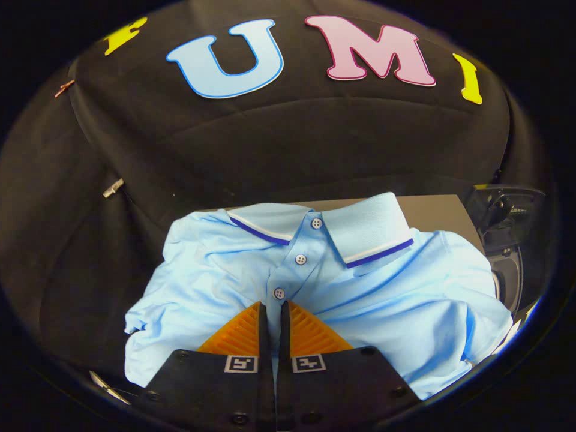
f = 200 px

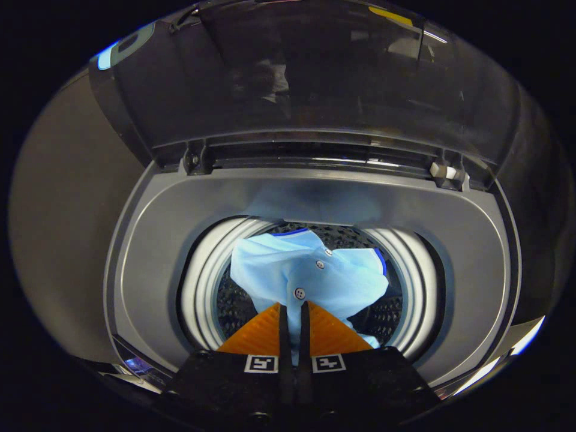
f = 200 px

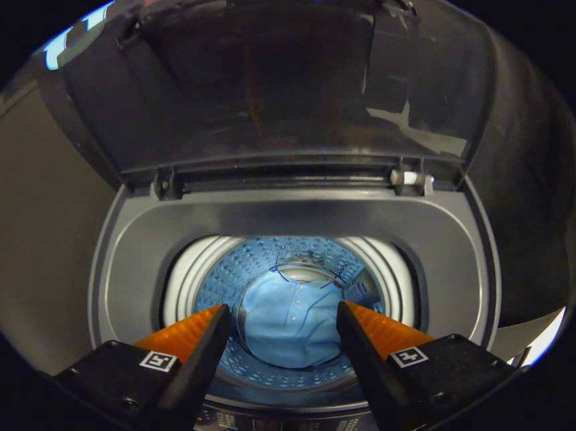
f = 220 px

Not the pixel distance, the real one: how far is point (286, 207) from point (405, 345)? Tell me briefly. Estimated: 14.3 cm.
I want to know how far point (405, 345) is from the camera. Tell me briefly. It's about 7.8 cm away.
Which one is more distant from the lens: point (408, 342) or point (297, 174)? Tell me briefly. Point (297, 174) is further away.
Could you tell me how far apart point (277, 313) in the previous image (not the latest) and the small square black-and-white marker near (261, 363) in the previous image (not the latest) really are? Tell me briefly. roughly 6.1 cm
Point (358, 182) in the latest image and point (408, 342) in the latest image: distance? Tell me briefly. Roughly 14.6 cm in a straight line.
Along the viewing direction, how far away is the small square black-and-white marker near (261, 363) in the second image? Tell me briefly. Approximately 5.9 cm.
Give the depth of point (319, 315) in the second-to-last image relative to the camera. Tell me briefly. Depth: 11.3 cm.
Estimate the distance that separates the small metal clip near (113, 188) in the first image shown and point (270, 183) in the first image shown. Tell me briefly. approx 63.3 cm
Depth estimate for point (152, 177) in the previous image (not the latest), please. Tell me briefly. About 17.1 cm from the camera.
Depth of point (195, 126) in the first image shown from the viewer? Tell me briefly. Point (195, 126) in the first image shown sits about 52.6 cm away.
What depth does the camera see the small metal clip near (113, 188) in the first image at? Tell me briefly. It's about 51.7 cm away.
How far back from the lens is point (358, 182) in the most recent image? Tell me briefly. 17.9 cm.
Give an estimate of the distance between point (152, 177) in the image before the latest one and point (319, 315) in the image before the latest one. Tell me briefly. It's about 21.5 cm.
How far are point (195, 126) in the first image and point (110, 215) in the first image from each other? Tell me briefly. 49.9 cm or so.
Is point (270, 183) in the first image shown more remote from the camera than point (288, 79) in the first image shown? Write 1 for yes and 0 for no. 1
